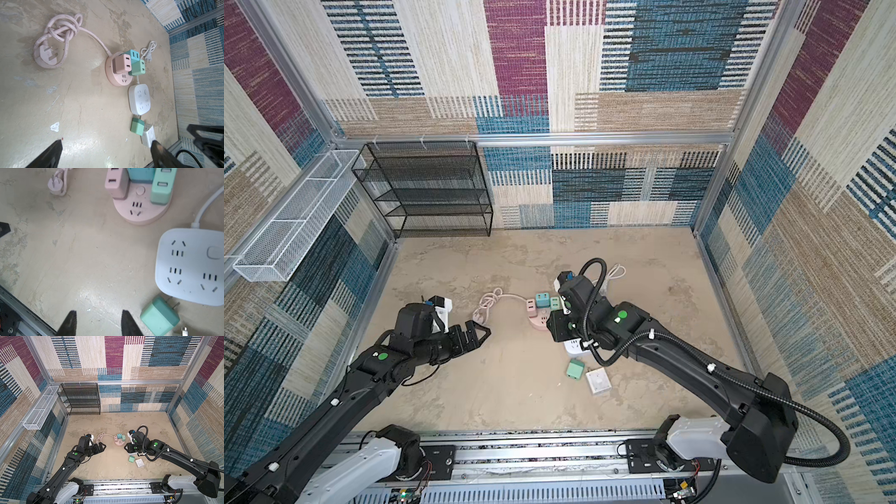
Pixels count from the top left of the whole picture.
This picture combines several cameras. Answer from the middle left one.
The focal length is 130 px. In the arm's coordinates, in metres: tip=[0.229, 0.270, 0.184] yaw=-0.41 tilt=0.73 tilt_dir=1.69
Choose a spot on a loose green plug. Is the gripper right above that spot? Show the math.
Loose green plug: pixel (160, 317)
Where the gripper would land: (134, 286)
Gap right in the picture: about 0.040 m
Gap up in the picture: about -0.037 m
Picture right, in the arm's axes = (cos(yaw), sin(yaw)) = (cos(-0.41), sin(-0.41)) = (0.917, -0.399)
Picture up, in the arm's axes = (-sin(yaw), cos(yaw)) = (0.399, 0.917)
Move = gap right * picture right + gap up * picture up = 0.040 * (0.917, -0.399) + (-0.037) * (0.399, 0.917) = (0.022, -0.050) m
Goal = tip + move = (0.229, 0.270) + (0.022, -0.050) = (0.251, 0.220) m
Length of the move = sqrt(0.022^2 + (-0.050)^2) = 0.055 m
Lined up (within 0.02 m)? 0.055 >= 0.02, so no
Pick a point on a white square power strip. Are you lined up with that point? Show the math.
White square power strip: pixel (196, 266)
Where the gripper would land: (134, 286)
Gap right in the picture: about 0.092 m
Gap up in the picture: about 0.034 m
Picture right, in the arm's axes = (cos(yaw), sin(yaw)) = (cos(-0.41), sin(-0.41)) = (0.917, -0.399)
Picture up, in the arm's axes = (-sin(yaw), cos(yaw)) = (0.399, 0.917)
Move = gap right * picture right + gap up * picture up = 0.092 * (0.917, -0.399) + 0.034 * (0.399, 0.917) = (0.098, -0.006) m
Goal = tip + move = (0.229, 0.270) + (0.098, -0.006) = (0.327, 0.264) m
Length of the move = sqrt(0.098^2 + (-0.006)^2) = 0.098 m
Lined up (within 0.02 m)? 0.098 >= 0.02, so no
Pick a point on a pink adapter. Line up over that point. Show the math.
Pink adapter: pixel (116, 180)
Where the gripper would land: (134, 286)
Gap right in the picture: about -0.008 m
Gap up in the picture: about 0.155 m
Picture right, in the arm's axes = (cos(yaw), sin(yaw)) = (cos(-0.41), sin(-0.41)) = (0.917, -0.399)
Picture up, in the arm's axes = (-sin(yaw), cos(yaw)) = (0.399, 0.917)
Move = gap right * picture right + gap up * picture up = -0.008 * (0.917, -0.399) + 0.155 * (0.399, 0.917) = (0.055, 0.145) m
Goal = tip + move = (0.229, 0.270) + (0.055, 0.145) = (0.284, 0.415) m
Length of the move = sqrt(0.055^2 + 0.145^2) = 0.155 m
Lined up already (within 0.02 m)? 0.155 >= 0.02, so no
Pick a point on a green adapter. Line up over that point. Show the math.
Green adapter: pixel (162, 183)
Where the gripper would land: (134, 286)
Gap right in the picture: about 0.054 m
Gap up in the picture: about 0.137 m
Picture right, in the arm's axes = (cos(yaw), sin(yaw)) = (cos(-0.41), sin(-0.41)) = (0.917, -0.399)
Picture up, in the arm's axes = (-sin(yaw), cos(yaw)) = (0.399, 0.917)
Move = gap right * picture right + gap up * picture up = 0.054 * (0.917, -0.399) + 0.137 * (0.399, 0.917) = (0.104, 0.104) m
Goal = tip + move = (0.229, 0.270) + (0.104, 0.104) = (0.333, 0.374) m
Length of the move = sqrt(0.104^2 + 0.104^2) = 0.147 m
Lined up already (within 0.02 m)? 0.147 >= 0.02, so no
